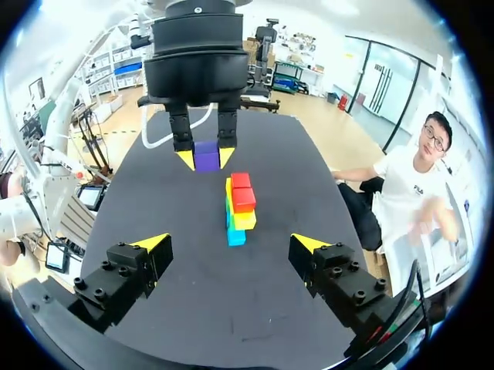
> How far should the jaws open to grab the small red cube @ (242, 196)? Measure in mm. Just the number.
33
